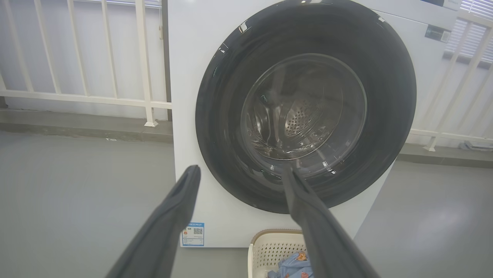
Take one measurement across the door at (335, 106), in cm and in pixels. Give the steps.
True size ≈ 47.3 cm
Opposite edges: (196, 106), (415, 106)
Size in the image = 415 - 196 = 219 px
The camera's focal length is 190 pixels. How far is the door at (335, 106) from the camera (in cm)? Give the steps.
Distance from the camera = focal length * true size / size in the image = 190 * 47.3 / 219 = 41.0 cm
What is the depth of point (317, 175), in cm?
51.7
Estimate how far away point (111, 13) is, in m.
1.06
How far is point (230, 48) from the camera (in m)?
0.35
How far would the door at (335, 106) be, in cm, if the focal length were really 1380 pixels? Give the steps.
Distance from the camera = focal length * true size / size in the image = 1380 * 47.3 / 219 = 298.1 cm
